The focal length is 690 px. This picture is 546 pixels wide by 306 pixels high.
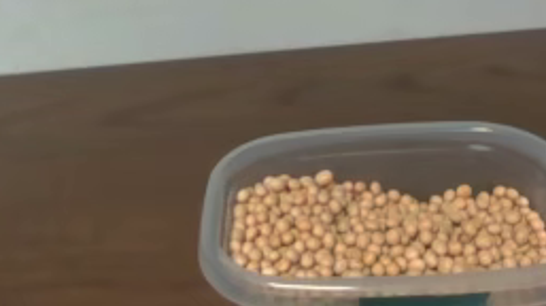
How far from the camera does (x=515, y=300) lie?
254mm

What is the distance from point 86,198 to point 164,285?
0.106 m

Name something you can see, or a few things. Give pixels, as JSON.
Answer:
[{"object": "clear plastic tub", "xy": [394, 287]}]

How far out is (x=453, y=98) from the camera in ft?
1.680

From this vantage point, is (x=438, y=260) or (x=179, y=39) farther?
(x=179, y=39)

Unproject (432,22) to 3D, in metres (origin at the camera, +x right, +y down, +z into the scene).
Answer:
(0.136, -0.112, 0.603)

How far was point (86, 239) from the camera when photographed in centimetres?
40.5

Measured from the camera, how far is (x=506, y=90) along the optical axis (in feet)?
1.700

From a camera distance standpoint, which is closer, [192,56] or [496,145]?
[496,145]

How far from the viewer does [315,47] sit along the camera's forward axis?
61.3 cm

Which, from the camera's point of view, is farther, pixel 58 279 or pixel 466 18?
pixel 466 18

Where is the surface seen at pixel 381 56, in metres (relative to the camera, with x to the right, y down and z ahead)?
(0.090, -0.081, 0.588)

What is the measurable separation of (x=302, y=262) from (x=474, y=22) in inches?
15.52

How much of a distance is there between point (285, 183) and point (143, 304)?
3.98 inches

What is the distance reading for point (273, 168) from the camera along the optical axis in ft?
1.106

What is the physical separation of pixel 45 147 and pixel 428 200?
29.9 cm

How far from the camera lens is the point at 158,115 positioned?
0.531 m

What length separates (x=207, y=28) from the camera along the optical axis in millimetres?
605
